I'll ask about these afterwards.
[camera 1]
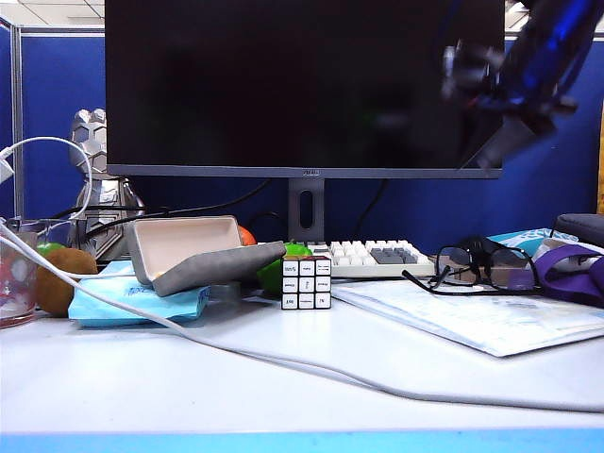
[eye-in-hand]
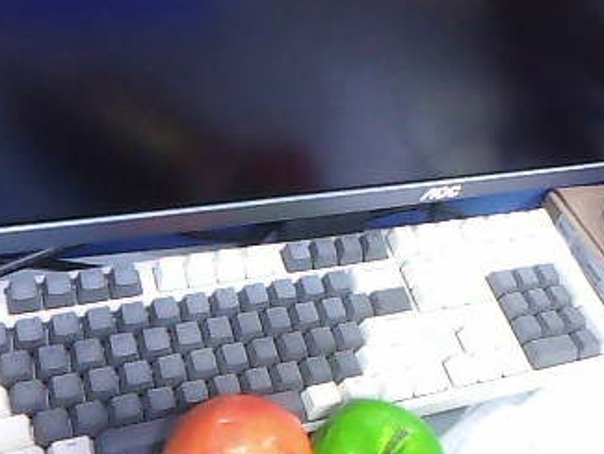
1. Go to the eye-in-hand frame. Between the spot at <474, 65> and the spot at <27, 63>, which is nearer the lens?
The spot at <27, 63> is nearer the lens.
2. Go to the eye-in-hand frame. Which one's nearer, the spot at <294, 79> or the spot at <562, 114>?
Looks like the spot at <294, 79>.
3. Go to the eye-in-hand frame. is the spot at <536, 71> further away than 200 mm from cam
Yes
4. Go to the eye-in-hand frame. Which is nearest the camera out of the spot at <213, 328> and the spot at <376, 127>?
The spot at <376, 127> sits closer.
